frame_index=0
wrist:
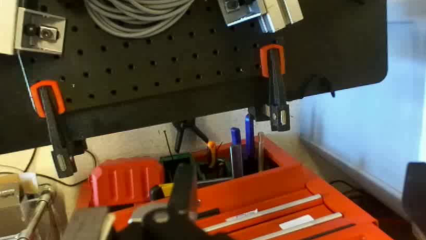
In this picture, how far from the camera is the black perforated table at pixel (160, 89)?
about 45.0cm
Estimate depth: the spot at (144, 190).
about 107.6cm
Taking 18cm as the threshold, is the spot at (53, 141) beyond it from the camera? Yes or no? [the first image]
yes
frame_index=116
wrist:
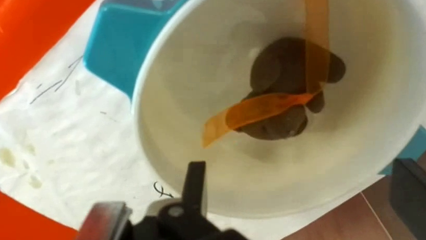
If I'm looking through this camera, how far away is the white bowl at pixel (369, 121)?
about 18.5cm
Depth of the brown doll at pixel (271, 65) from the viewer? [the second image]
about 21.1cm
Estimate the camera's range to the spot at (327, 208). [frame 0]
about 77.8cm
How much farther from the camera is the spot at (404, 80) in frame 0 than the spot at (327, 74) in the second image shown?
54.2cm
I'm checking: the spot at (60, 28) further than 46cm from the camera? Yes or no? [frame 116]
no
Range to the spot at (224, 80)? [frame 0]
about 46.5cm
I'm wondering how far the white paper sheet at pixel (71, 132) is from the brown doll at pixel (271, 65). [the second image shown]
about 11.9cm
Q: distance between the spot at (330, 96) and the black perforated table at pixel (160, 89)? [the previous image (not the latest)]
about 72.2cm
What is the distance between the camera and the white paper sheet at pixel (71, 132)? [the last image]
about 22.3cm
